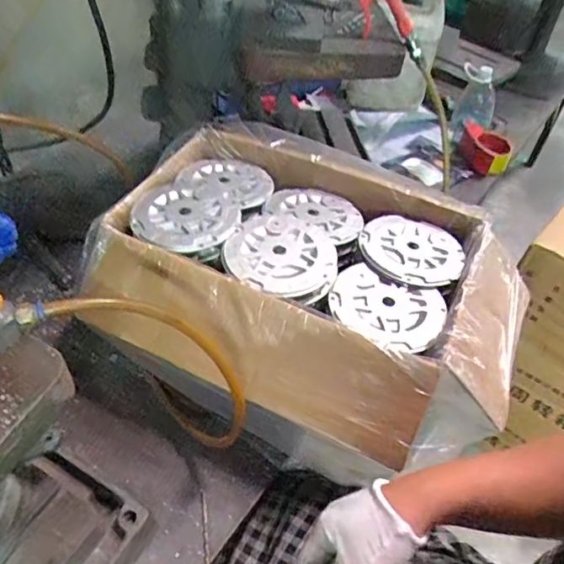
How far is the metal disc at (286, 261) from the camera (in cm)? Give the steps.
Edges: (221, 256), (337, 256)
Actual size ≈ 14.4 cm
Size in pixels = 337 - 221 = 116 px
Focal length ≈ 510 px
Distance from the camera = focal length · actual size / size in pixels = 510 · 14.4 / 116 = 63.3 cm
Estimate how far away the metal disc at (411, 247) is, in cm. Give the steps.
Edges: (357, 240), (464, 265)
Actual size ≈ 14.4 cm
Size in pixels = √((464 - 357)² + (265 - 240)²) = 110 px
Distance from the camera = focal length · actual size / size in pixels = 510 · 14.4 / 110 = 66.8 cm
